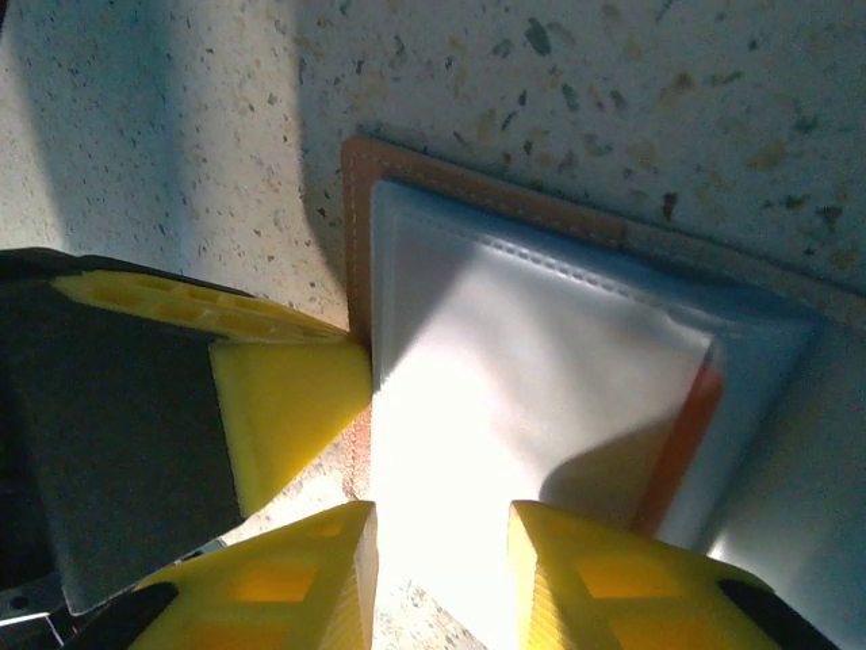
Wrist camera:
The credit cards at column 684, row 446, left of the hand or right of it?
right
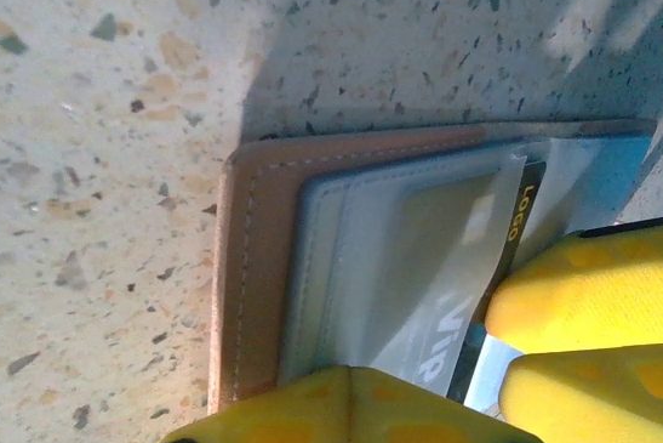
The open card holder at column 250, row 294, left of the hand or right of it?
left
